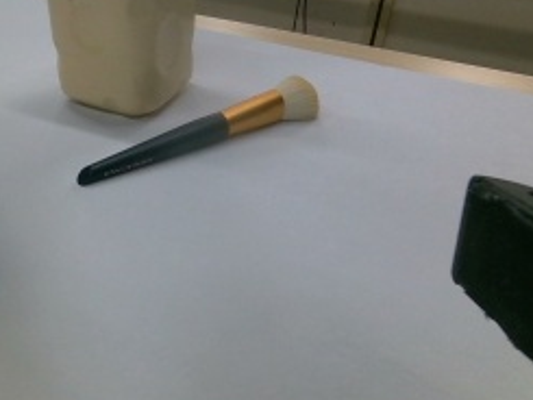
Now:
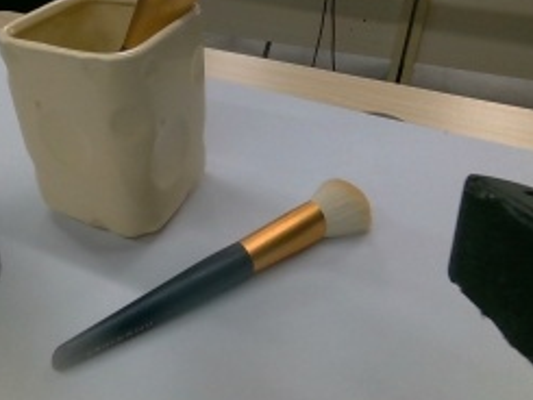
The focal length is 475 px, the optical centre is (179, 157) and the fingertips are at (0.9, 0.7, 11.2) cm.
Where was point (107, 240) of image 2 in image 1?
[114, 119]
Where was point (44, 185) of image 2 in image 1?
[64, 74]
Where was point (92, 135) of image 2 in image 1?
[112, 20]
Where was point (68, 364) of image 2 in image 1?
[90, 180]
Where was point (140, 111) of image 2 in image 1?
[149, 1]
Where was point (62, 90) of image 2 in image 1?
out of view
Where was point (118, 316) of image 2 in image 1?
[129, 151]
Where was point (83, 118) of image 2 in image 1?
[107, 6]
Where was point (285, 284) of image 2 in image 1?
[254, 145]
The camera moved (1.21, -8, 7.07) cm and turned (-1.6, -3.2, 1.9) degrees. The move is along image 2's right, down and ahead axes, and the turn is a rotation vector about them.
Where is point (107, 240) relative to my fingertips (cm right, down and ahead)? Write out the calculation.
Match in image 1: (114, 119)
Lens distortion: small
With the camera's turn undone = (114, 119) rotated by (1.6, 3.2, -1.9) degrees = (139, 108)
Disparity in y = 108 - 240 = -132 px
Pixels from centre = 108 - 157 = -49 px
Depth = (focal length * move down - pixels from centre * move ahead) / disparity = (475 * (-8) - (-49) * 7.07) / (-132) = (-3800 - (-346.43)) / (-132) = -3453.57 / (-132) = 26.2 cm
Right of the camera = (x - centre x) * depth / focal length = (107 - 179) * 26.2 / 475 = -4.0 cm
Down from the camera = (y - centre y) * depth / focal length = (240 - 157) * 26.2 / 475 = 4.6 cm
From the fingertips = (right, down, depth) - fingertips = (-4.0, 4.6, 26.2) - (0.9, 0.7, 11.2) = (-4.9, 3.9, 15.0) cm
Would closing now pinch that exact spot? no
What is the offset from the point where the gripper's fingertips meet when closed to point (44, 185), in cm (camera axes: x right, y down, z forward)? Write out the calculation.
Match in image 1: (64, 74)
Lens distortion: small
With the camera's turn undone = (64, 74) rotated by (1.6, 3.2, -1.9) degrees = (88, 65)
Disparity in y = 65 - 185 = -120 px
Pixels from centre = 65 - 157 = -92 px
Depth = (focal length * move down - pixels from centre * move ahead) / disparity = (475 * (-8) - (-92) * 7.07) / (-120) = (-3800 - (-650.44)) / (-120) = -3149.56 / (-120) = 26.2 cm
Right of the camera = (x - centre x) * depth / focal length = (44 - 179) * 26.2 / 475 = -7.4 cm
Down from the camera = (y - centre y) * depth / focal length = (185 - 157) * 26.2 / 475 = 1.5 cm
From the fingertips = (right, down, depth) - fingertips = (-7.4, 1.5, 26.2) - (0.9, 0.7, 11.2) = (-8.3, 0.8, 15.0) cm
Would closing now pinch that exact spot? no
